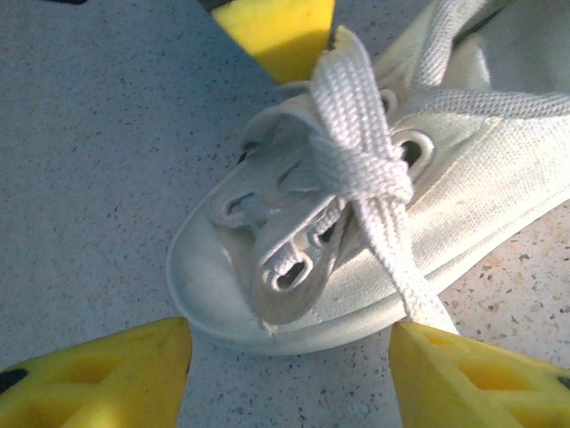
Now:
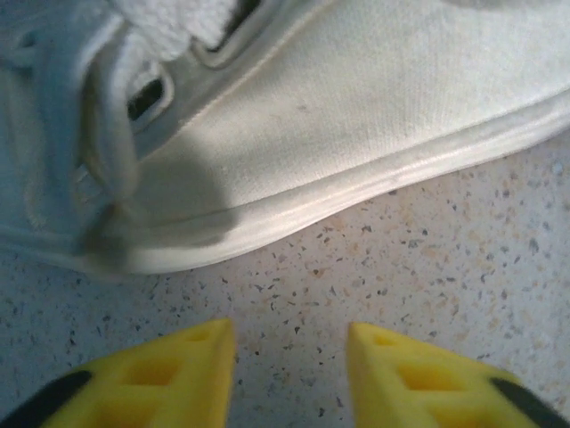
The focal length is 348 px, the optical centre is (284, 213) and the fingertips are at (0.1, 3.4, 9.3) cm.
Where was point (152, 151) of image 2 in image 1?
[347, 262]
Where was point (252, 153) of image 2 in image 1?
[423, 240]
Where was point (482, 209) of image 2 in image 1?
out of view
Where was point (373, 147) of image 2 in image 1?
[521, 206]
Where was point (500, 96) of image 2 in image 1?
out of view
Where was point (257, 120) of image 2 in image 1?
[425, 219]
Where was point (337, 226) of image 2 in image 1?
[495, 263]
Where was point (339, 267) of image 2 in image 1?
[512, 298]
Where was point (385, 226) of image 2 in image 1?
[541, 250]
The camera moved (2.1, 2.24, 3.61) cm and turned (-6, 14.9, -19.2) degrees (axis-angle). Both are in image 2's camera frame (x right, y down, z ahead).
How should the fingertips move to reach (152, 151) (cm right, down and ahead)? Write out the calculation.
In image 1: (347, 262)
Lens distortion: small
Corrected for the turn = (347, 262) rotated by (6, -14.9, 19.2) degrees = (244, 228)
Parallax in x = 244 - 152 = 92 px
Pixels from centre = 244 - 284 = -40 px
Depth = (focal length * move right - pixels from centre * move ahead) / parallax = (348 * 2.1 - (-40) * 3.61) / 92 = (730.8 - (-144.4)) / 92 = 875.2 / 92 = 9.5 cm
Right of the camera = (x - centre x) * depth / focal length = (152 - 284) * 9.5 / 348 = -3.6 cm
Down from the camera = (y - centre y) * depth / focal length = (151 - 213) * 9.5 / 348 = -1.7 cm
Offset = (right, down, depth) - fingertips = (-3.6, -1.7, 9.5) - (0.1, 3.4, 9.3) = (-3.7, -5.1, 0.2) cm
Between the fingers? no
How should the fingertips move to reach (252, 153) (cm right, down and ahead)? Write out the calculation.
In image 1: (423, 240)
Lens distortion: small
Corrected for the turn = (423, 240) rotated by (6, -14.9, 19.2) degrees = (317, 230)
Parallax in y = 230 - 153 = 77 px
Pixels from centre = 230 - 213 = 17 px
Depth = (focal length * move down - pixels from centre * move ahead) / parallax = (348 * 2.24 - 17 * 3.61) / 77 = (779.52 - 61.37) / 77 = 718.15 / 77 = 9.3 cm
Right of the camera = (x - centre x) * depth / focal length = (252 - 284) * 9.3 / 348 = -0.9 cm
Down from the camera = (y - centre y) * depth / focal length = (153 - 213) * 9.3 / 348 = -1.6 cm
Offset = (right, down, depth) - fingertips = (-0.9, -1.6, 9.3) - (0.1, 3.4, 9.3) = (-1.0, -5.0, 0.0) cm
Between the fingers? no
